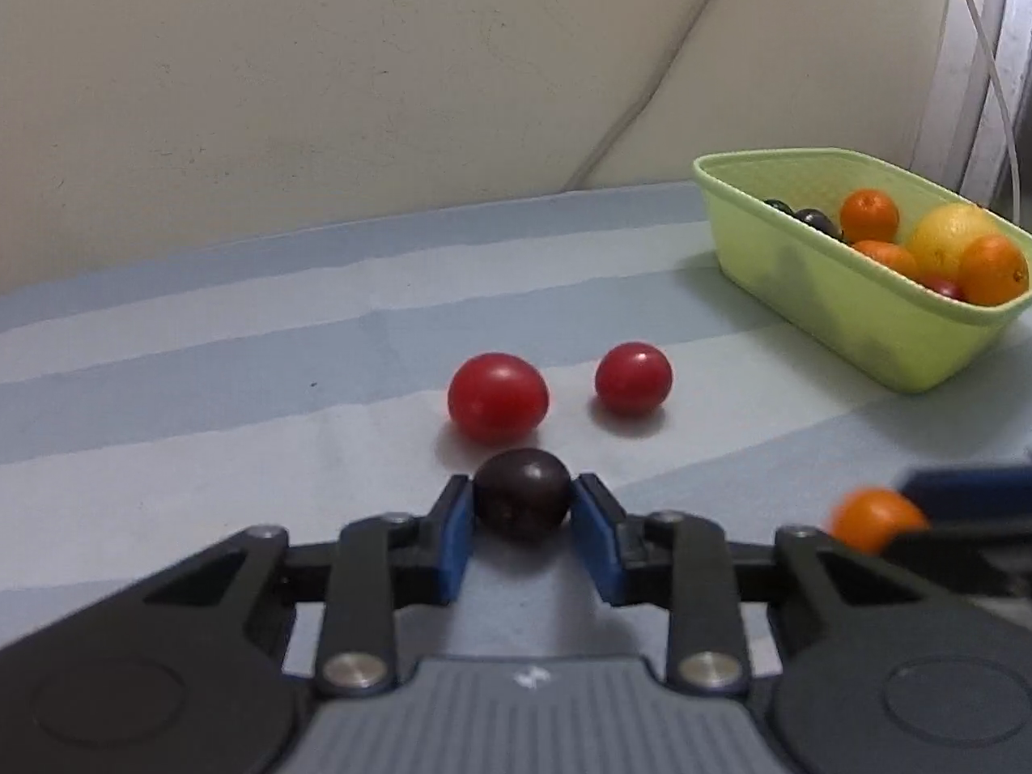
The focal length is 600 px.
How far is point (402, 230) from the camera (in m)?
0.33
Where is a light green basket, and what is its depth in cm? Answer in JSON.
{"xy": [906, 335], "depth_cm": 19.8}
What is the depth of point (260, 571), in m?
0.08
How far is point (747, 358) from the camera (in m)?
0.23
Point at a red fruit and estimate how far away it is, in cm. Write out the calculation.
Position in the image: (497, 397)
Edges: (462, 432), (530, 364)
Apparent size = sqrt((530 - 462)**2 + (432 - 364)**2) = 96 px
Physical size ~ 2.9 cm
Depth = focal length * physical size / apparent size = 600 * 2.9 / 96 = 18.1 cm
